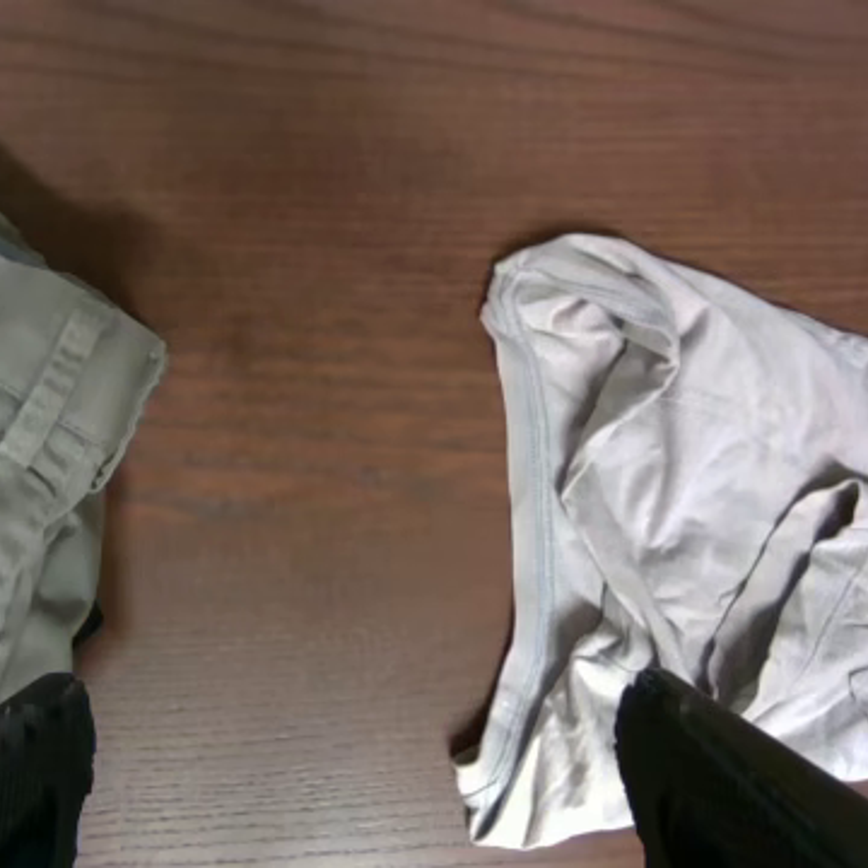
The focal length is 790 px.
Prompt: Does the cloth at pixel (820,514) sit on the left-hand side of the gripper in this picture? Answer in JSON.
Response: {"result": false}

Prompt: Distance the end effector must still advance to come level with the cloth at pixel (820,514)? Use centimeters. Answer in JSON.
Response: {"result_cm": 23.7}

